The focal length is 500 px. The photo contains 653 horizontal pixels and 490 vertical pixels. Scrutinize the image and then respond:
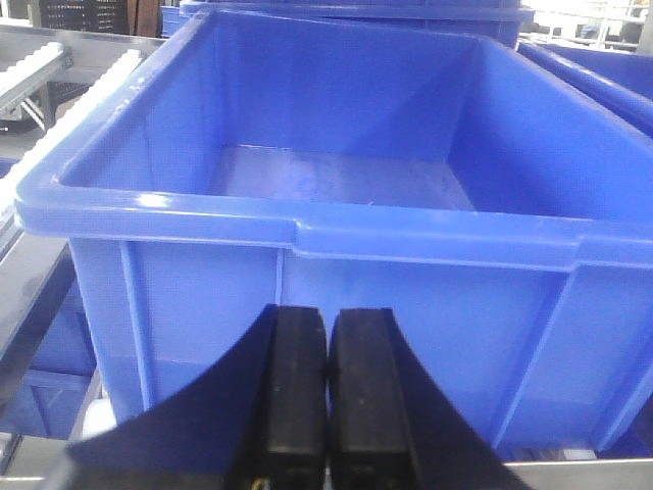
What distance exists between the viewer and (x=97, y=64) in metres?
0.922

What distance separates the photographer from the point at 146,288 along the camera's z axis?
0.242 metres

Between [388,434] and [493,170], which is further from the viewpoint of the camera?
[493,170]

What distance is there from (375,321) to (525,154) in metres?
0.407

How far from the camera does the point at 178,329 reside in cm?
25.9

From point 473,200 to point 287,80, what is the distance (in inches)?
10.53

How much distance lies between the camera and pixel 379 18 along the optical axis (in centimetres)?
60.8

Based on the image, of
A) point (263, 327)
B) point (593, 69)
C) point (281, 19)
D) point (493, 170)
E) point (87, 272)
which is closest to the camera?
point (263, 327)

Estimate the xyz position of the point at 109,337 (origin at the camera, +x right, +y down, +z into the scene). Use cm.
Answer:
(-10.6, 6.2, 26.4)

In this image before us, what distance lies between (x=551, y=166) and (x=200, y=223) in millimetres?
325

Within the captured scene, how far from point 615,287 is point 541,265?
0.056 meters

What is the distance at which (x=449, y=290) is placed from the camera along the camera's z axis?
0.793ft

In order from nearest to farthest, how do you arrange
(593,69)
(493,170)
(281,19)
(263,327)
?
(263,327)
(493,170)
(281,19)
(593,69)

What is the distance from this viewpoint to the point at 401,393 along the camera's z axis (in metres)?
0.086

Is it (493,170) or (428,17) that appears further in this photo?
(428,17)

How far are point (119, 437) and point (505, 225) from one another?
192 mm

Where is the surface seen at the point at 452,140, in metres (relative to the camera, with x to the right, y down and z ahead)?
(0.185, -0.106, 0.673)

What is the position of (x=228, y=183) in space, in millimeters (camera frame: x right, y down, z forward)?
(-99, -42, 580)

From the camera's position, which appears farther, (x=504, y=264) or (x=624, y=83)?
(x=624, y=83)

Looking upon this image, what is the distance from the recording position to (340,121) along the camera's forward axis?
0.658m

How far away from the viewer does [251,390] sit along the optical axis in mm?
80

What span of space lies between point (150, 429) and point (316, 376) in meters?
0.033

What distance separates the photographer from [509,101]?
1.660 ft
